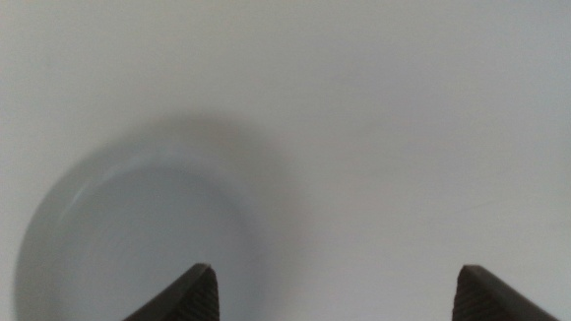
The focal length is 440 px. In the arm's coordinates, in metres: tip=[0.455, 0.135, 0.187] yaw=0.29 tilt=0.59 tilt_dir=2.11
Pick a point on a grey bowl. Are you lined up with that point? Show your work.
Grey bowl: pixel (137, 247)
Going straight down, the gripper lands at: (367, 288)
Gap right in the picture ~ -0.158 m
Gap up in the picture ~ 0.028 m
Picture right, in the arm's axes = (cos(yaw), sin(yaw)) = (cos(0.29), sin(0.29)) = (0.958, 0.286)
Picture up, in the arm's axes = (-sin(yaw), cos(yaw)) = (-0.286, 0.958)
Move = gap right * picture right + gap up * picture up = -0.158 * (0.958, 0.286) + 0.028 * (-0.286, 0.958) = (-0.159, -0.018) m
Goal = tip + move = (0.455, 0.135) + (-0.159, -0.018) = (0.296, 0.117) m
Length of the move = sqrt((-0.159)**2 + (-0.018)**2) = 0.160 m
Lined up (within 0.02 m)? 0.160 >= 0.02, so no
